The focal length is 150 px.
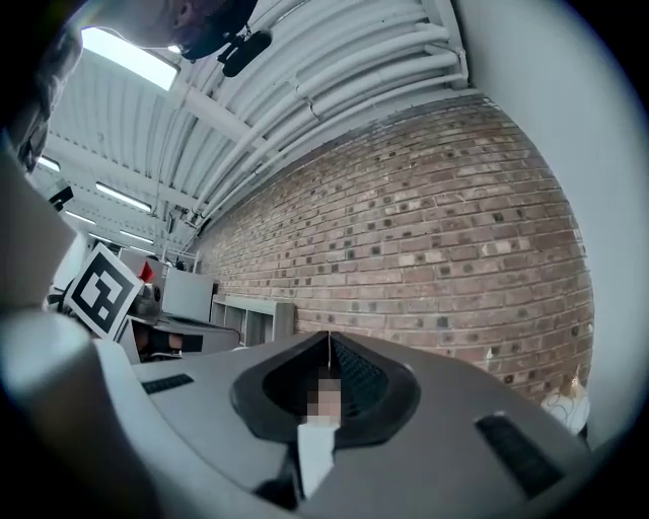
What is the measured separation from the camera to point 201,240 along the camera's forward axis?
254.3 centimetres

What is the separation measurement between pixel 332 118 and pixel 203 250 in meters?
2.74

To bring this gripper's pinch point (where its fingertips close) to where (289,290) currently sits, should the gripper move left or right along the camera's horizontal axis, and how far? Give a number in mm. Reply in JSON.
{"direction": "left", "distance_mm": 216}

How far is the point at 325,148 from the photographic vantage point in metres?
1.04

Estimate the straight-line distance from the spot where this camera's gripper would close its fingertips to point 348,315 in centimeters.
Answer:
56.5

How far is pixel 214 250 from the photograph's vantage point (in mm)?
1827

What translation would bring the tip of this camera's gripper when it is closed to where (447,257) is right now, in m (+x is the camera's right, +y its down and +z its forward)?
(0.437, -0.052, 0.366)

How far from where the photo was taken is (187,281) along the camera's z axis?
3.877 ft

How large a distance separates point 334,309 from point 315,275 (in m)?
0.20

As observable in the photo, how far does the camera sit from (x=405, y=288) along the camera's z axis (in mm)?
533

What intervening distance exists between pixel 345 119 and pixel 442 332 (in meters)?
1.33

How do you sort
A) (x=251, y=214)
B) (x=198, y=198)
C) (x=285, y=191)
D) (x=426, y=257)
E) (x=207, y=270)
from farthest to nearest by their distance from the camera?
(x=198, y=198), (x=207, y=270), (x=251, y=214), (x=285, y=191), (x=426, y=257)

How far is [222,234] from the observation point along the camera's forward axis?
1775mm

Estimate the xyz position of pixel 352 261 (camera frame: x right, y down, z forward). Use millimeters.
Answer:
(108, 15, 684)

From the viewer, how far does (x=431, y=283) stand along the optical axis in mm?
485

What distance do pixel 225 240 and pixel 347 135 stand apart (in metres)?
1.70

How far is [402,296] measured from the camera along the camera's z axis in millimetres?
532

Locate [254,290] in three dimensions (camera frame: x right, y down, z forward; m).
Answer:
(-0.550, 0.242, 1.056)

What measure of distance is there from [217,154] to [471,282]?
7.876ft

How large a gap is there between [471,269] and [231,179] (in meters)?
1.94

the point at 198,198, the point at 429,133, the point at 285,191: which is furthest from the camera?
the point at 198,198

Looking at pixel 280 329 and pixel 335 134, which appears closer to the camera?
pixel 280 329

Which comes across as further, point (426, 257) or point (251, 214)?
point (251, 214)

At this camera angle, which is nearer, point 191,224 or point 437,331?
point 437,331

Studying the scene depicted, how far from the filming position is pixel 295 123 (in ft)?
2.82

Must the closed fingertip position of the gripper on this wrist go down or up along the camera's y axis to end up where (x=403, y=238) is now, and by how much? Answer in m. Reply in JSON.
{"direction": "up", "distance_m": 0.130}

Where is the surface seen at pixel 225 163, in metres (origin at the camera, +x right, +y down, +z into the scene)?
(-0.938, -0.859, 1.115)
